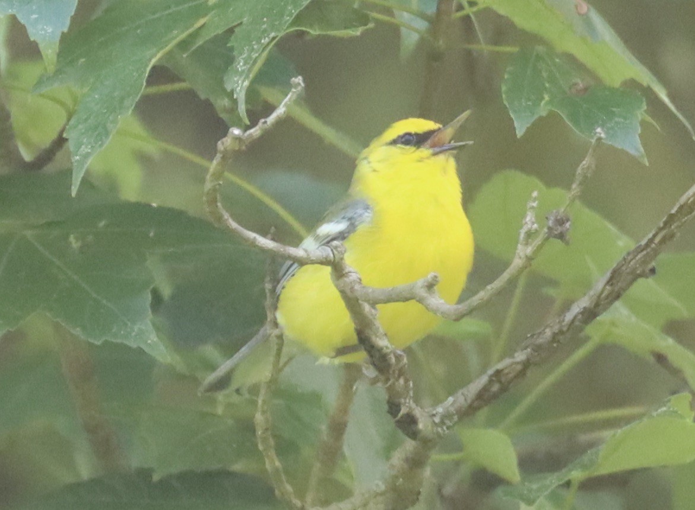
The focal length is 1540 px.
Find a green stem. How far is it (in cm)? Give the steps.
Pixel: (227, 176)
Edge pixels: (121, 128), (308, 233)
Size in pixels = sqrt((308 - 121)**2 + (233 - 128)**2) = 214 px
Actual size ~ 6.1 cm
Depth = focal length * actual size / size in pixels = 1540 * 6.1 / 214 = 43.9 cm
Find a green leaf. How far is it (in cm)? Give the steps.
Pixel: (558, 255)
Edge pixels: (479, 191), (687, 316)
Size in pixels = sqrt((687 - 479)**2 + (316 - 191)**2) = 243 px
Actual size ~ 6.9 cm
Depth = focal length * actual size / size in pixels = 1540 * 6.9 / 243 = 43.7 cm
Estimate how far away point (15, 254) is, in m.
0.392
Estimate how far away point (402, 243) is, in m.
0.429
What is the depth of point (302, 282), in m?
0.442
